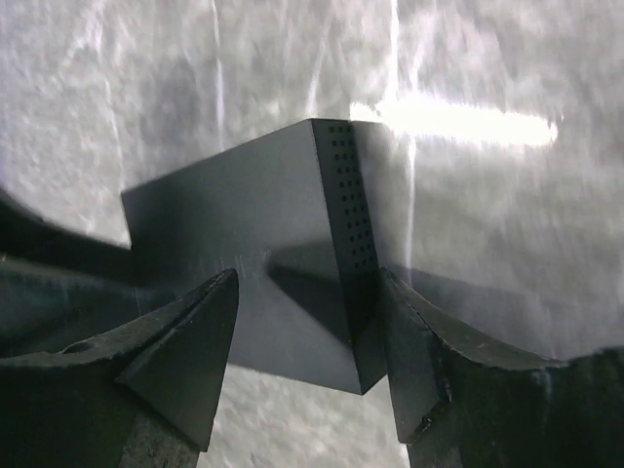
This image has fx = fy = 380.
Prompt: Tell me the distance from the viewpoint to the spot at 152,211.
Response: 20.4 cm.

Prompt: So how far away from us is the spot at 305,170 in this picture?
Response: 13.4 cm.

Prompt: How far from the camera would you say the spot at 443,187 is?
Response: 12.9 cm.

